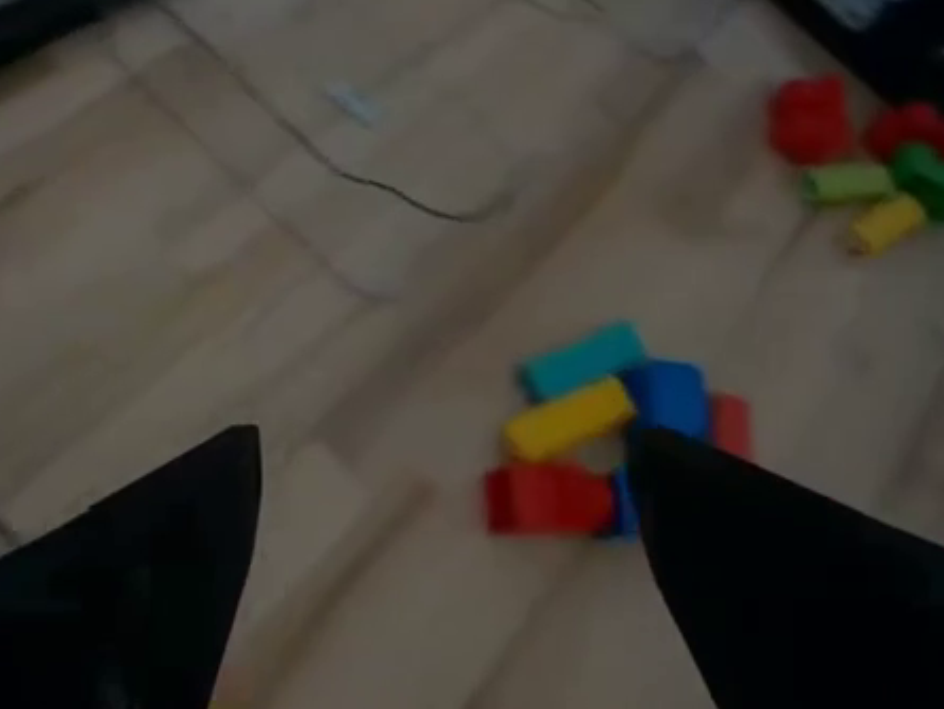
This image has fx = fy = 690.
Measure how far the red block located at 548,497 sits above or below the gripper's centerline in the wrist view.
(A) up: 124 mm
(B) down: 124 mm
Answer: (B)
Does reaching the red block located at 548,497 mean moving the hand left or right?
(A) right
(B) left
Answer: (A)
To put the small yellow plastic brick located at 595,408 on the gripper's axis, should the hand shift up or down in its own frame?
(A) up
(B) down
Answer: (B)
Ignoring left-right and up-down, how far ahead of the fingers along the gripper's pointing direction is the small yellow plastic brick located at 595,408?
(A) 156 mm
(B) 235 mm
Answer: (B)
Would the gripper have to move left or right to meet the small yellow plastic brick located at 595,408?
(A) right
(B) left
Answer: (A)
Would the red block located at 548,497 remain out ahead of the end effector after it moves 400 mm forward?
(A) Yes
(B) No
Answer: (B)
